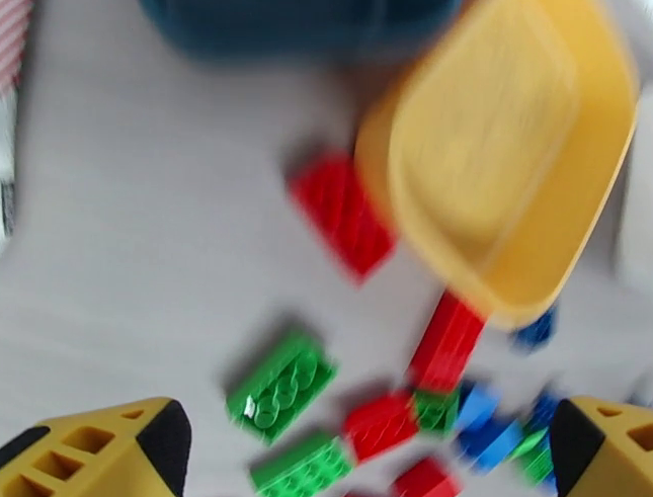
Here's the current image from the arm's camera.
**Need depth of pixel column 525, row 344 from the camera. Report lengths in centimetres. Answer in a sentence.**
The camera sees pixel column 525, row 344 at a depth of 30.6 cm.

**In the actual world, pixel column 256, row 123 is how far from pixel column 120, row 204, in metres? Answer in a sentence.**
The distance of pixel column 256, row 123 from pixel column 120, row 204 is about 0.085 m.

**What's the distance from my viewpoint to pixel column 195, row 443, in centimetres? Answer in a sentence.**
The camera is separated from pixel column 195, row 443 by 23.2 cm.

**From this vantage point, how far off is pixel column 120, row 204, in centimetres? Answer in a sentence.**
Pixel column 120, row 204 is at a depth of 19.9 cm.

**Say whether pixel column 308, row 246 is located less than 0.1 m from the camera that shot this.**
No

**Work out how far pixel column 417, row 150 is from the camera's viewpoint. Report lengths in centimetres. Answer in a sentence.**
The distance from the camera to pixel column 417, row 150 is 25.7 cm.

